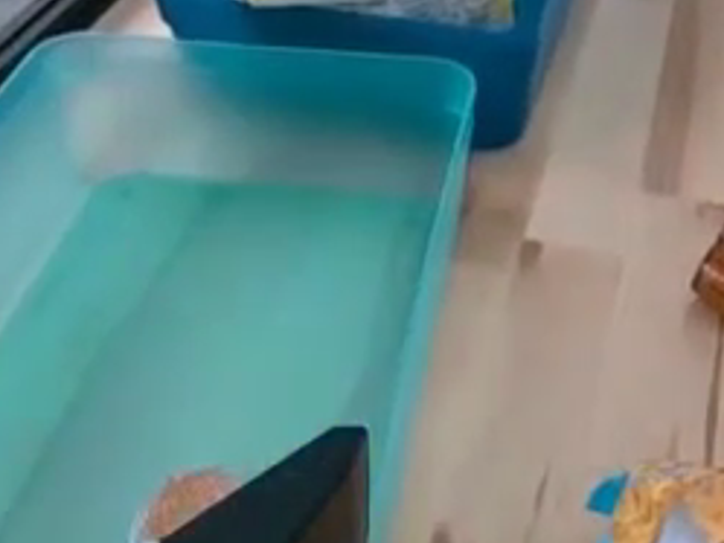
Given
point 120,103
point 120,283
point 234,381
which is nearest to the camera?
point 234,381

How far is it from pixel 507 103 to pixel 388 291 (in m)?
0.111

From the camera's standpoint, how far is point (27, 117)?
1.330 feet

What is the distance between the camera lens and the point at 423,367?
35.2cm

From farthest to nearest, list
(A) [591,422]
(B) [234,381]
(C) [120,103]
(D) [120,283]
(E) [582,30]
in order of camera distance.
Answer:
1. (E) [582,30]
2. (C) [120,103]
3. (D) [120,283]
4. (B) [234,381]
5. (A) [591,422]

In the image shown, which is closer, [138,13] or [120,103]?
[120,103]

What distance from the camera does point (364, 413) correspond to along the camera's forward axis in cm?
34.4

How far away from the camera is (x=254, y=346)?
37.1cm

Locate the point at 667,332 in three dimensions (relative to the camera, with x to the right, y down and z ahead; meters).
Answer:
(0.121, 0.024, 0.359)

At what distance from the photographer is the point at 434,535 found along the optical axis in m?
0.306

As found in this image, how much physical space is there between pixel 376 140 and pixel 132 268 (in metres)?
0.117

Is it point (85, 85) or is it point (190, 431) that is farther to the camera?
point (85, 85)

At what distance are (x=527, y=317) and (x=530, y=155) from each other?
10.6 centimetres

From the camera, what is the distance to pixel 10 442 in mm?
349

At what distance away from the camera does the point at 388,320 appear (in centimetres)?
37.5

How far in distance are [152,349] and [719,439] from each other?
0.216 metres

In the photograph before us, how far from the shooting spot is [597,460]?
320 mm

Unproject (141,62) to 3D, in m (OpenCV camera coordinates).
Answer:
(-0.092, -0.088, 0.416)

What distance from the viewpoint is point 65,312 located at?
15.52 inches

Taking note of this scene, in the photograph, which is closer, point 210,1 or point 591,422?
point 591,422

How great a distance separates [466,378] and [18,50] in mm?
309

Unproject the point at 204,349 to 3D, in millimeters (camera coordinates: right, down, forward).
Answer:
(-59, 31, 373)

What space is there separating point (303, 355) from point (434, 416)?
58 mm
